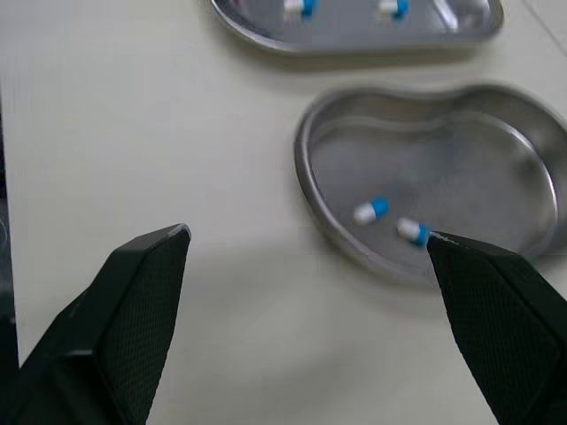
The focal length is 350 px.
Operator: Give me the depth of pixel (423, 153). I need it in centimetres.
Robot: 20
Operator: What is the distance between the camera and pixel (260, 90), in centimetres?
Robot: 19
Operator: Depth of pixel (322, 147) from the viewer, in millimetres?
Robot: 187
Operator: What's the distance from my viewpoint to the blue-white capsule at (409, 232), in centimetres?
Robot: 17
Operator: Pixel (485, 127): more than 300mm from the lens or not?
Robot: no
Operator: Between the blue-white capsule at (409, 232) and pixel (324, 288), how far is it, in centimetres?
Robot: 5
